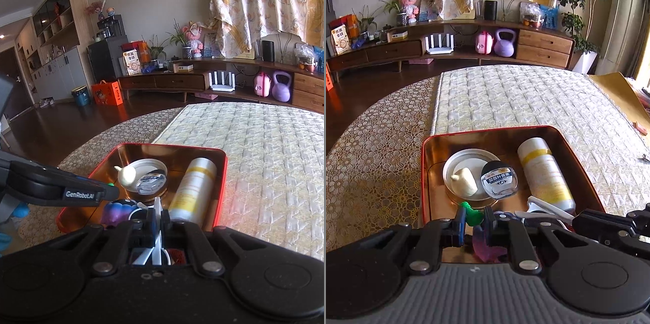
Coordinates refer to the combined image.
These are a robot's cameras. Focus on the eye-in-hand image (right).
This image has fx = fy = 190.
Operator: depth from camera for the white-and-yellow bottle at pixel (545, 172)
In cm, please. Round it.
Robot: The white-and-yellow bottle at pixel (545, 172) sits about 21 centimeters away.
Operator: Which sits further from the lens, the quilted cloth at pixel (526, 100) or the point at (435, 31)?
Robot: The point at (435, 31) is farther.
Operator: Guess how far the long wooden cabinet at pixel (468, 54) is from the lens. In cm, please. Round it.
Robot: That's 149 centimeters.
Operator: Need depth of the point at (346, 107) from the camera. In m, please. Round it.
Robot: Looks like 1.17 meters.
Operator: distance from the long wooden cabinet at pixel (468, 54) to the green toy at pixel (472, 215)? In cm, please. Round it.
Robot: It comes to 170 centimeters.
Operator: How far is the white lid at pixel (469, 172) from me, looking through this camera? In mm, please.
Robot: Its depth is about 201 millimeters.
